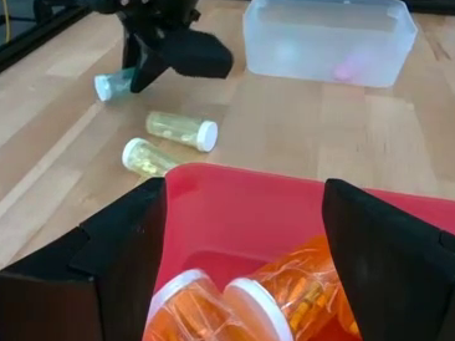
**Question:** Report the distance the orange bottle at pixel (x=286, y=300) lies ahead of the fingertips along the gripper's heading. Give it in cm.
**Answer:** 5.6 cm

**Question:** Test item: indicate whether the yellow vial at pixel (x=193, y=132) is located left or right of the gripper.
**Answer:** left

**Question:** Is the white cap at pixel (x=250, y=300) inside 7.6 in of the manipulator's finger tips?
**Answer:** yep

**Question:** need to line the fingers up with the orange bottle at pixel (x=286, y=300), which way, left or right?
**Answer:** right

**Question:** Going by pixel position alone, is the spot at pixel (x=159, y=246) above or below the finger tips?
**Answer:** below

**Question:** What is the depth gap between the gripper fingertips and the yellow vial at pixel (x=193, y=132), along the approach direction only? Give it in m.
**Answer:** 0.232 m

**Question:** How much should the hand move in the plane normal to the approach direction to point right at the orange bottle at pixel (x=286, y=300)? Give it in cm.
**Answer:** 2.7 cm to the right and 8.5 cm down

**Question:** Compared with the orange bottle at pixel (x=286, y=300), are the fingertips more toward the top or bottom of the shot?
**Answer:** top

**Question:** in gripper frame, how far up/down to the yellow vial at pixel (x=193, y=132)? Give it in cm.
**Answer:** 6.4 cm down

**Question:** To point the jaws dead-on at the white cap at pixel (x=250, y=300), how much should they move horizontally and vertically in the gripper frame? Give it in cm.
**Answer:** 0.9 cm to the right and 8.0 cm down

